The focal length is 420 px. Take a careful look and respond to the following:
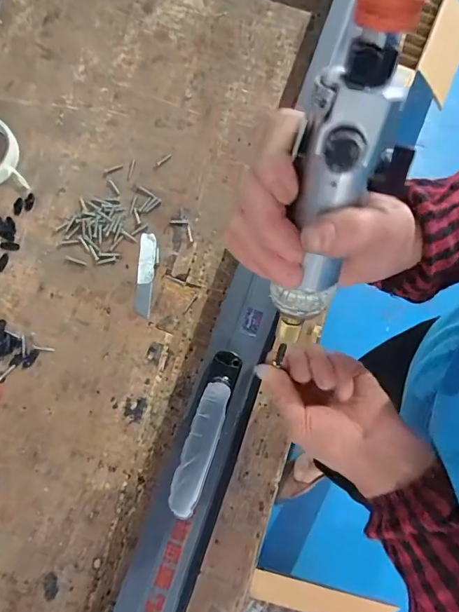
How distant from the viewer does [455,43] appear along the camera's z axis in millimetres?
1702

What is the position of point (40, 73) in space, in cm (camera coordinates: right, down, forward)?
(-24.7, -30.2, 55.9)

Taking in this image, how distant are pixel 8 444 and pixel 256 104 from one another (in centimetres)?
51.7

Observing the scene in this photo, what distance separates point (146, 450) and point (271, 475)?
0.142 m

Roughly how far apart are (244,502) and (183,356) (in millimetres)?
177

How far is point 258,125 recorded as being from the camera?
1.859ft

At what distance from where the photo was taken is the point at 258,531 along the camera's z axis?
450 millimetres

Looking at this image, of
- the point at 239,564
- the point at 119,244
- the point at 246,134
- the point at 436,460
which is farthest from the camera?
the point at 246,134

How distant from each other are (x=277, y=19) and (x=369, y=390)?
53.2 centimetres

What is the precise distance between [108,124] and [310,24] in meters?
0.308

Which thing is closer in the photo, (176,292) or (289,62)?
(176,292)

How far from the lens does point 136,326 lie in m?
0.494

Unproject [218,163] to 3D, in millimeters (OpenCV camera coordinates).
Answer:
(-15, -179, 547)

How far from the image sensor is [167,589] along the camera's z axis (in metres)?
0.367

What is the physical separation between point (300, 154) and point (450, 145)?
1.628 m

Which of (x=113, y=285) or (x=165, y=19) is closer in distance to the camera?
(x=113, y=285)

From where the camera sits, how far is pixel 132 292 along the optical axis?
1.642 feet

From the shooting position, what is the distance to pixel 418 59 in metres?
1.399

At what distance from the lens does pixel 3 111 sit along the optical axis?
53.6 cm

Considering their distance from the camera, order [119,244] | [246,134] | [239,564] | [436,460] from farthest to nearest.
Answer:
[246,134] → [119,244] → [239,564] → [436,460]

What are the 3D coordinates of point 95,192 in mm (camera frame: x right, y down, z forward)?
(-166, -139, 524)

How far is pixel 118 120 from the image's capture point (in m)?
0.551

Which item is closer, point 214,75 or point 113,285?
point 113,285
